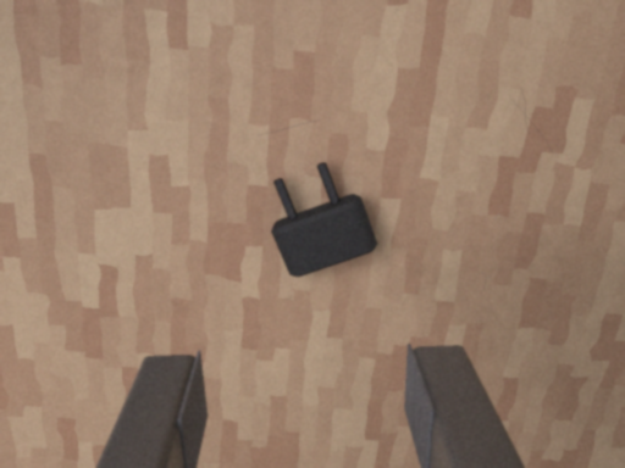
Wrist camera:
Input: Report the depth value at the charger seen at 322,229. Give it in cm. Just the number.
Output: 22.5
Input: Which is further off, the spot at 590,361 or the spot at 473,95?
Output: spot at 590,361
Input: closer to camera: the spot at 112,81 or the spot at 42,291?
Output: spot at 112,81
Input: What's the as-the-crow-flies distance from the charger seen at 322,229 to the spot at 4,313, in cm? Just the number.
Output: 15.5
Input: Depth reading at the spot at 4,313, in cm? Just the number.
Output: 25.3
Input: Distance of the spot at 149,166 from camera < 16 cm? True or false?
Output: False
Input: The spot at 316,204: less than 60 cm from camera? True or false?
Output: True
